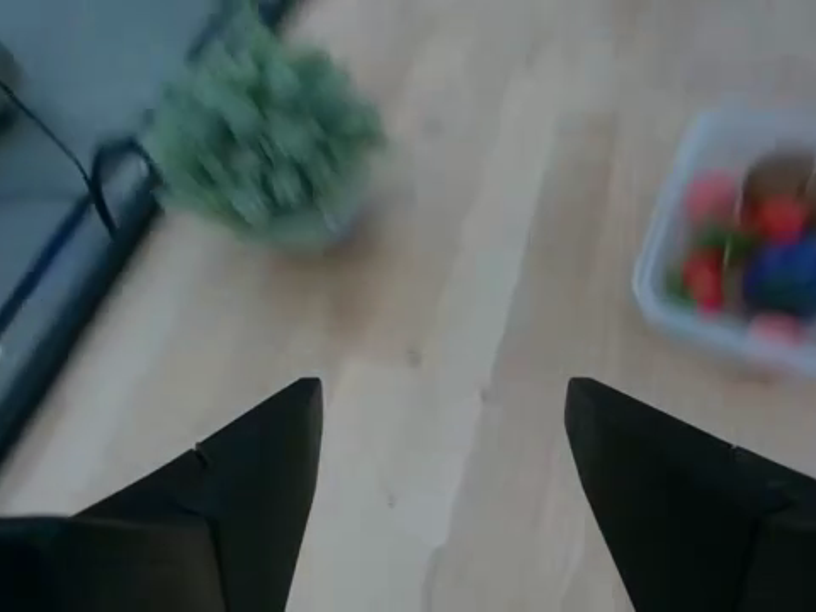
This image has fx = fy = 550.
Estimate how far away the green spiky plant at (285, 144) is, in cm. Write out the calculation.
Real size: about 12.6 cm
Opposite edges: (167, 93), (361, 178)
Size in pixels = sqrt((361 - 167)^2 + (178 - 93)^2) = 212 px
Depth = focal length * real size / size in pixels = 550 * 12.6 / 212 = 32.7 cm
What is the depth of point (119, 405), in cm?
38.0
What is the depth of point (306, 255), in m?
0.416
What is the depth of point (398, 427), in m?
0.340
